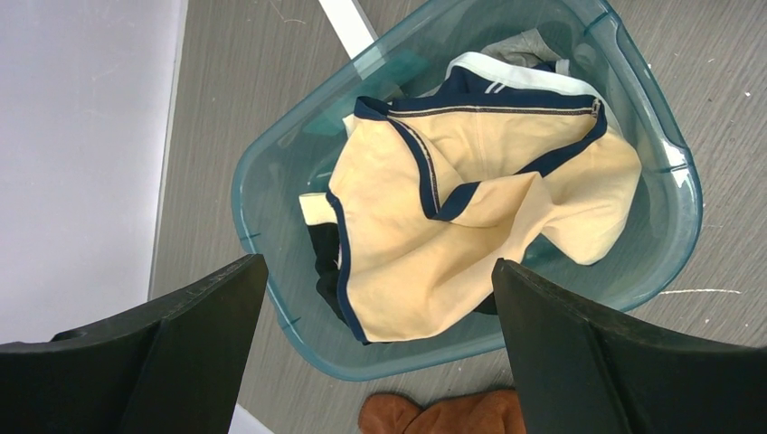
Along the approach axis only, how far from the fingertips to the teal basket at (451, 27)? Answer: 214 millimetres.
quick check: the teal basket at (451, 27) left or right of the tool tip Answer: Confirmed: right.
